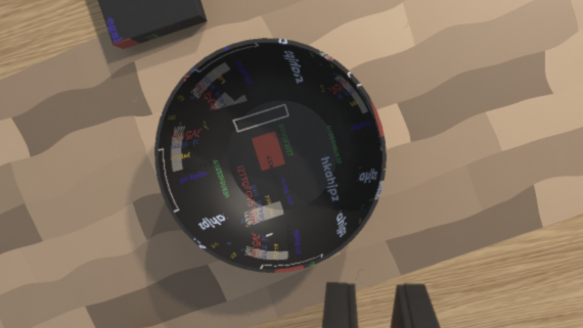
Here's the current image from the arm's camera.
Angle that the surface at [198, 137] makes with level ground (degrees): 52
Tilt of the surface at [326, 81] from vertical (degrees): 31
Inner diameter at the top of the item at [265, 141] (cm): 14.7
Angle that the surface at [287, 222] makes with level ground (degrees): 40
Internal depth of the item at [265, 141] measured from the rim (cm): 5.9
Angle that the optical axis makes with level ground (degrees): 82
